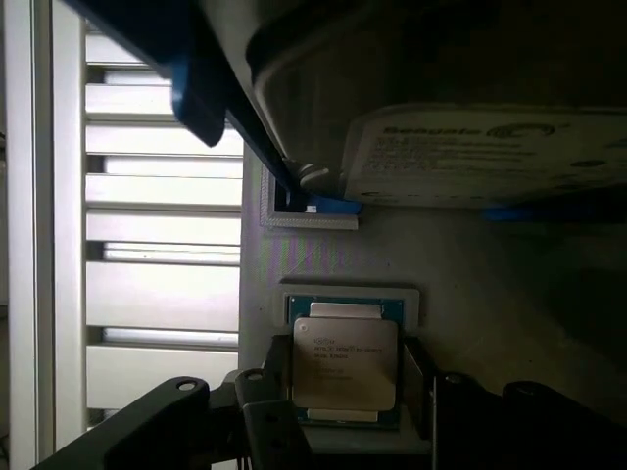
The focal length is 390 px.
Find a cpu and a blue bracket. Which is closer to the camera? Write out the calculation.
Cpu: at (345, 361), depth ~ 14.7 cm
Blue bracket: at (197, 88), depth ~ 3.8 cm
Depths: 3.8 < 14.7
Closer to the camera: blue bracket
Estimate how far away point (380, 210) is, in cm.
16.3
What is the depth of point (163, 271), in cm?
17.7
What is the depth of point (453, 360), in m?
0.165
